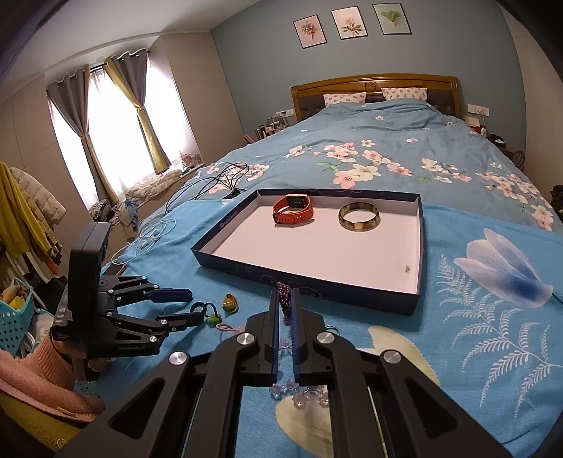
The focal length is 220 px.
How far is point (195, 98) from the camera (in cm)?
201.6
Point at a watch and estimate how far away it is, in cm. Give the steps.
Pixel: (296, 201)
Edge pixels: (272, 214), (311, 203)
Size in pixels = √((311 − 272)² + (214 − 203)²) = 41 px
Actual size ≈ 6.9 cm
Depth = focal length × actual size ÷ size in pixels = 220 × 6.9 ÷ 41 = 37.0 cm
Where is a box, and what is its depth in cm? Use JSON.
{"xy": [370, 269], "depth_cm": 22.7}
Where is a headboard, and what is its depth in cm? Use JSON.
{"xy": [308, 97], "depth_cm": 193.2}
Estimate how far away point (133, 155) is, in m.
1.915
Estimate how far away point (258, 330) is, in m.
0.086
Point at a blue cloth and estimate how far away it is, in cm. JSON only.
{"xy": [432, 333], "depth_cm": 14.6}
